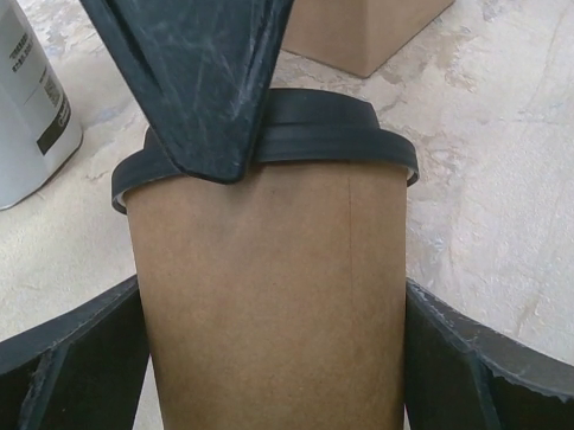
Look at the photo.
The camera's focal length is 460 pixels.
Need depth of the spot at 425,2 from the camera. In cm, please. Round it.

31

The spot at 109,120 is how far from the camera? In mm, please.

308

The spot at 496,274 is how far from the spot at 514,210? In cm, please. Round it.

4

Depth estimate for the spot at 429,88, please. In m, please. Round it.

0.28

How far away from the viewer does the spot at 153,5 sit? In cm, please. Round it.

7

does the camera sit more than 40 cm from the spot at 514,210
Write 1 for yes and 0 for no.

0

